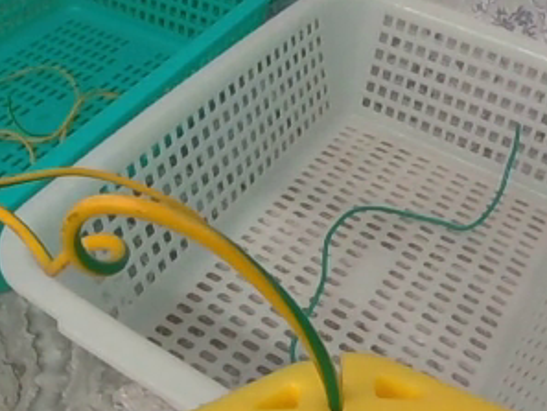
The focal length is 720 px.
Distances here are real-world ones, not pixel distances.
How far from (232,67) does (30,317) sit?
0.191 m

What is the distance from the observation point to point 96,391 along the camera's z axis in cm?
40.9

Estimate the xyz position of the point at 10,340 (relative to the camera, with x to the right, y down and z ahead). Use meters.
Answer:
(-0.148, 0.075, 0.429)

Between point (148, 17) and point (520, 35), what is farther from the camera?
point (148, 17)

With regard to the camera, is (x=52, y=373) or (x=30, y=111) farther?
(x=30, y=111)

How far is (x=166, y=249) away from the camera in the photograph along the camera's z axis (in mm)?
442

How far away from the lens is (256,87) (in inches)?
18.79

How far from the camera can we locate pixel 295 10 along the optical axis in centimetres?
50.1

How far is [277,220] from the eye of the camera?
0.493 meters

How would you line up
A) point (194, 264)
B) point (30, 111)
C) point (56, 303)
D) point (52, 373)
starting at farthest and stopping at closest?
point (30, 111), point (194, 264), point (52, 373), point (56, 303)

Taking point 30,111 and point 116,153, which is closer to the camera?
point 116,153

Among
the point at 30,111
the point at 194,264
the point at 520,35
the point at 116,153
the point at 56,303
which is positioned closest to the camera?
the point at 56,303

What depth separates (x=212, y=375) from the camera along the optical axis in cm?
41.0

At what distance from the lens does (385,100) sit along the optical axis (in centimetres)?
55.9

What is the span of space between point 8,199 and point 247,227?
0.554 feet

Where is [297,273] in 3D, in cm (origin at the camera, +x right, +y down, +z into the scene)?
(1.6, 4.2, 46.1)

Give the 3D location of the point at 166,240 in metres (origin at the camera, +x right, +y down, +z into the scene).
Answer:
(-0.063, 0.020, 0.442)

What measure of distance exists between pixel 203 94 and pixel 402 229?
0.166 meters

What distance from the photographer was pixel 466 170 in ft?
1.763

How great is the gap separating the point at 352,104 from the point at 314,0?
0.096 m

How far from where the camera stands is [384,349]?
0.425 metres

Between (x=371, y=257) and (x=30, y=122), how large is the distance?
0.913 feet

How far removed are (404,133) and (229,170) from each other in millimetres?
160
